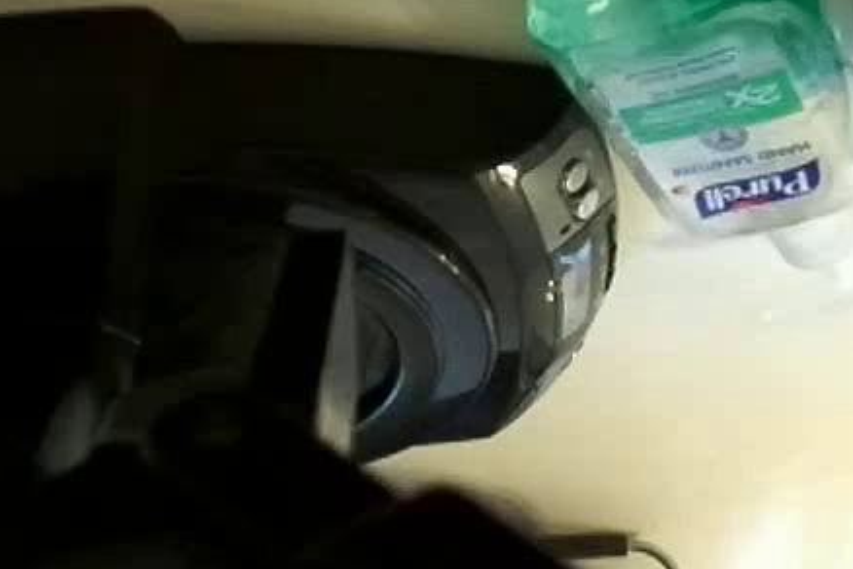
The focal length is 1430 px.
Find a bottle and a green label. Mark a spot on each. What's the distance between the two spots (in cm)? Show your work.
Bottle: pixel (680, 30), depth ≈ 35.6 cm
Green label: pixel (758, 98), depth ≈ 36.4 cm
Gap across the image ≈ 2.7 cm
Depth gap = 36.4 - 35.6 = 0.8 cm
Distance = sqrt(gap across the image^2 + depth gap^2) = sqrt(2.7^2 + 0.8^2) = 2.8 cm
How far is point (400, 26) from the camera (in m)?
0.40
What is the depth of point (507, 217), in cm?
39.9
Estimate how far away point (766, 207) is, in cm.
40.1
